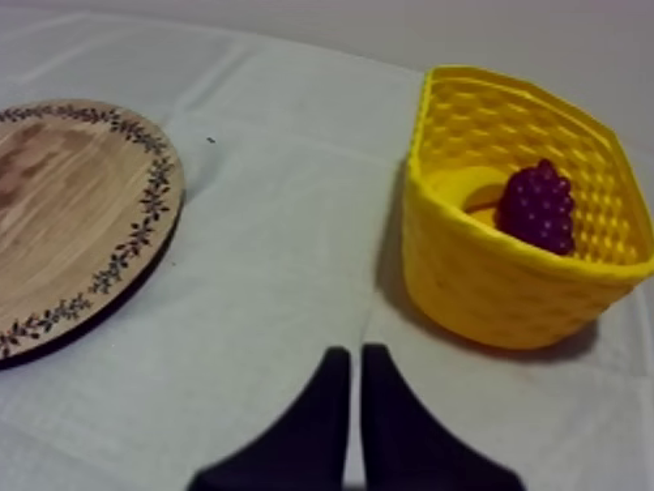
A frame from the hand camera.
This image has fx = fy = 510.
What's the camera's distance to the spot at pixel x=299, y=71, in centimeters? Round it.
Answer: 56
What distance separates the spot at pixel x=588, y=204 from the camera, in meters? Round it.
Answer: 0.39
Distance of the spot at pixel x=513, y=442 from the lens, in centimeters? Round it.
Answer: 28
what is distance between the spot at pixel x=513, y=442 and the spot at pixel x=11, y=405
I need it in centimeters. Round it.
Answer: 31
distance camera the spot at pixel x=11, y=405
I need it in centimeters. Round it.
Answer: 25
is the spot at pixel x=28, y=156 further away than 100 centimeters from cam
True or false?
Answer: false
